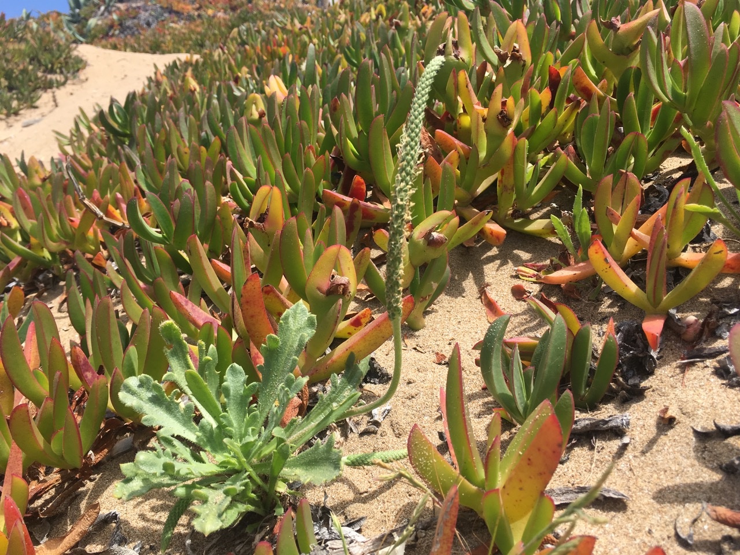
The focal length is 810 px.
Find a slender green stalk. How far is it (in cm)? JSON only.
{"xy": [399, 225], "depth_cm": 38.5}
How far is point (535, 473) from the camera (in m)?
0.415
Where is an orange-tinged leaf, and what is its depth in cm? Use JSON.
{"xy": [461, 423], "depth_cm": 45.4}
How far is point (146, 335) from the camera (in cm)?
58.9
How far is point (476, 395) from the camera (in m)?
0.580
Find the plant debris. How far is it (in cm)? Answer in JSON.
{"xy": [580, 491], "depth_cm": 46.7}
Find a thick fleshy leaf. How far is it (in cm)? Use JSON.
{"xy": [531, 465], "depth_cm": 41.5}
